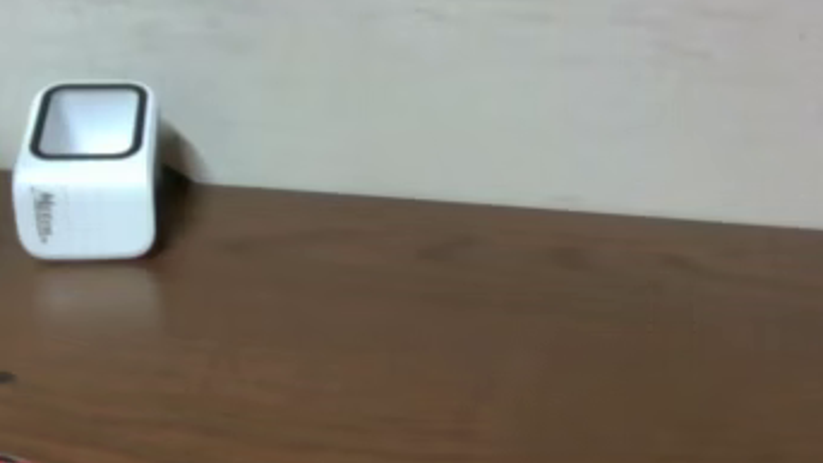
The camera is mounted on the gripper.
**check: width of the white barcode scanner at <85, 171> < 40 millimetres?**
no

